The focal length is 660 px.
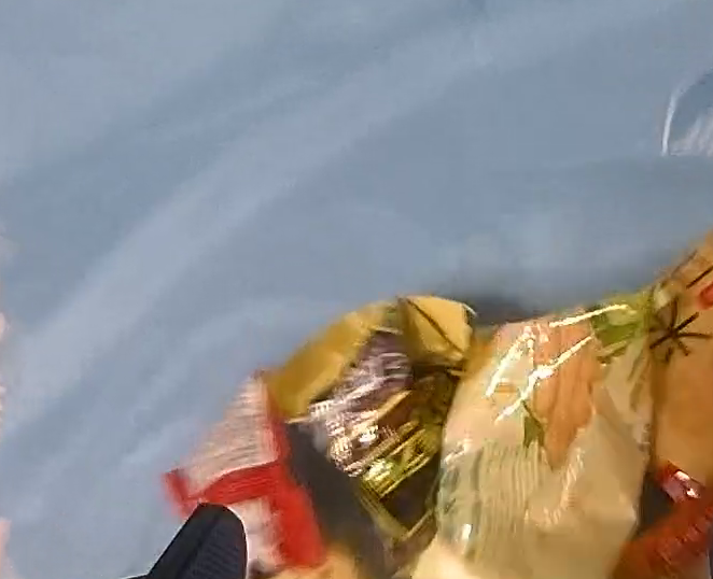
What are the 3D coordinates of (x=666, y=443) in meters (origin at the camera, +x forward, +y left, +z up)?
(0.151, -0.077, -0.039)

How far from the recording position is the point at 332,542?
195 millimetres

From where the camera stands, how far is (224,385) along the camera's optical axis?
272 mm

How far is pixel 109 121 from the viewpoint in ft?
1.518

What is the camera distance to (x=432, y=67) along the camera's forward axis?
0.319 meters

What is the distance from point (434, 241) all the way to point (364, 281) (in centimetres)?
3.2

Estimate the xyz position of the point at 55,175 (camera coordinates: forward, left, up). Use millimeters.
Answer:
(473, 236, 89)

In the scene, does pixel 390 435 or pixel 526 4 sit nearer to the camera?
pixel 390 435

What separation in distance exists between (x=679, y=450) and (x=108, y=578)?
0.227 m

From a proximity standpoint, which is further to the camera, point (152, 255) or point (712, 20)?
point (152, 255)

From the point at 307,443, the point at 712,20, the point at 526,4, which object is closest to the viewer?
the point at 307,443

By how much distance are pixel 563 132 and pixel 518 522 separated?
0.563ft

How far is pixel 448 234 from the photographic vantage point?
0.849 ft

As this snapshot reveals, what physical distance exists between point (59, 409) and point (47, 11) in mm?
327

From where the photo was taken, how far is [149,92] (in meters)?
0.445

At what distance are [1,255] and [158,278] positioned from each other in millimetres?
210

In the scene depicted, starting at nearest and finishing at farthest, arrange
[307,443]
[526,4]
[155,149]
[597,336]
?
[597,336], [307,443], [526,4], [155,149]

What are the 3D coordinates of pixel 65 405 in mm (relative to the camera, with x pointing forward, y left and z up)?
(317, 153, -56)

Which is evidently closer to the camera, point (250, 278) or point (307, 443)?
point (307, 443)

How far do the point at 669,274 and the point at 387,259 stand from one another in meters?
0.120

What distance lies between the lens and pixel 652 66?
25.6 cm

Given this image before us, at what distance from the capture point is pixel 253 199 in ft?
1.073

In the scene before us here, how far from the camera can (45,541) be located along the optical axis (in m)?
0.279
